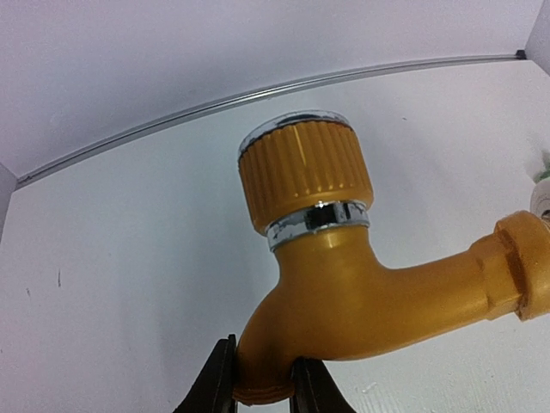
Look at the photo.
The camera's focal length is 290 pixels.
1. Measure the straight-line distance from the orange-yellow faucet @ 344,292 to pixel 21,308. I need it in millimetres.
Roughly 411 mm
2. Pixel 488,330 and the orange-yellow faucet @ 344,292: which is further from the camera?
Pixel 488,330
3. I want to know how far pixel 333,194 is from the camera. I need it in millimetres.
Roughly 74 mm
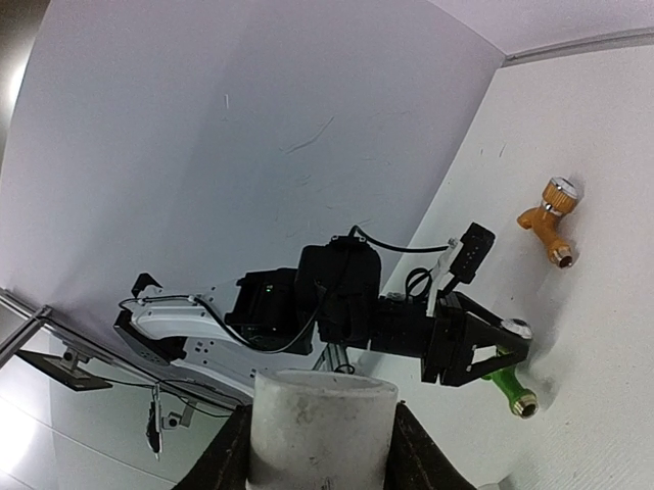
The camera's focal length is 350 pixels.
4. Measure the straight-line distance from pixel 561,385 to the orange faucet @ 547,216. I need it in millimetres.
Roughly 186 mm
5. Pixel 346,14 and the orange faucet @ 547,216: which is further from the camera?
Pixel 346,14
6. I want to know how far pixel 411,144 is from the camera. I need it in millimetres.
Roughly 672 mm
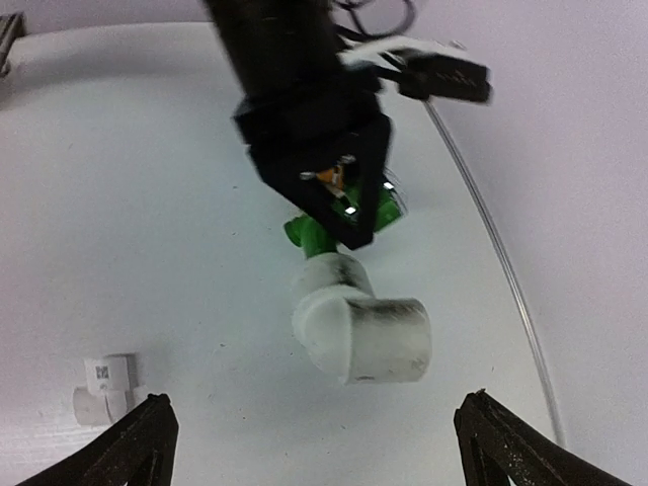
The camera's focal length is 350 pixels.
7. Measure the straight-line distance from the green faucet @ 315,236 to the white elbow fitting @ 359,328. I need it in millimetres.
Roughly 91 mm
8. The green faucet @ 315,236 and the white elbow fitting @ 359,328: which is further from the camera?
The green faucet
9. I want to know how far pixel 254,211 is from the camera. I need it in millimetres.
Roughly 377 mm
